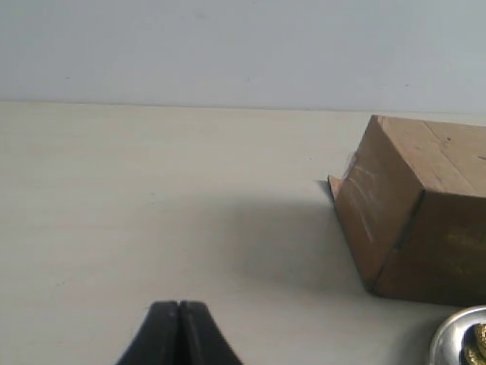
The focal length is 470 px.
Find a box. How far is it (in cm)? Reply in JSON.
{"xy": [412, 193], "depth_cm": 35.6}
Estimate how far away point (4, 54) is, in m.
0.620
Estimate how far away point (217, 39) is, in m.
0.647
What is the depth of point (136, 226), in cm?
45.0
